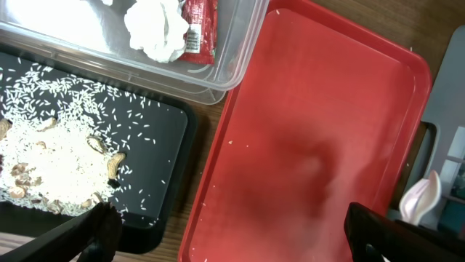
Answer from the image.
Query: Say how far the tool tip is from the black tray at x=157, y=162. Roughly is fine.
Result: 9 in.
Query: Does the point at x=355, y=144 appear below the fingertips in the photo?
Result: No.
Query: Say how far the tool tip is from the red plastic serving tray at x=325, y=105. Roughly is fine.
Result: 11 in.
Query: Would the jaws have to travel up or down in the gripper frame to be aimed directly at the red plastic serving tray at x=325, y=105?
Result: Down.
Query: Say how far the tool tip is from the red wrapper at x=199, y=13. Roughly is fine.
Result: 10 in.
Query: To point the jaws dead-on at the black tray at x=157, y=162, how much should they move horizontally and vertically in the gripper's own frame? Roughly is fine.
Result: Left 4 in / down 4 in.
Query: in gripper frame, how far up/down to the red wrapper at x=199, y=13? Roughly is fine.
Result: Up 3 in.
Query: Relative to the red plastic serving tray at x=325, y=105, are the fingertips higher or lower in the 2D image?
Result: Lower.
